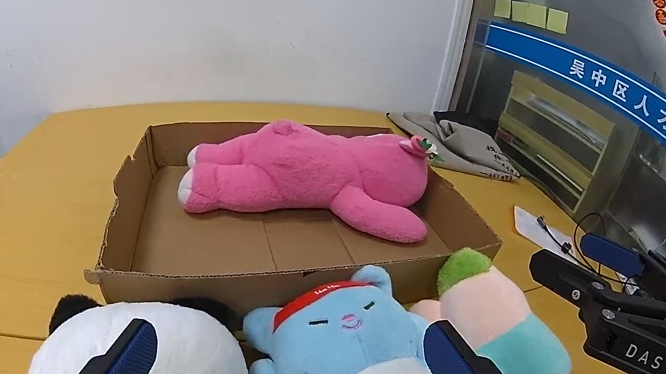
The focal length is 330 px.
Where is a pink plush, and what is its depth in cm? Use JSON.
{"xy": [366, 179], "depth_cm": 43.3}
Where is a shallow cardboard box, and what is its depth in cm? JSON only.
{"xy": [159, 253], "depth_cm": 36.7}
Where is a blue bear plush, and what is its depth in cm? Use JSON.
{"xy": [346, 350], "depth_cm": 20.2}
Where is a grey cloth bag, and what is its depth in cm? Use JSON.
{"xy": [466, 148], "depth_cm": 73.6}
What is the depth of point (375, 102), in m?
1.003
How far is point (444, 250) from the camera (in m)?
0.437
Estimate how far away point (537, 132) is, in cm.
74.9
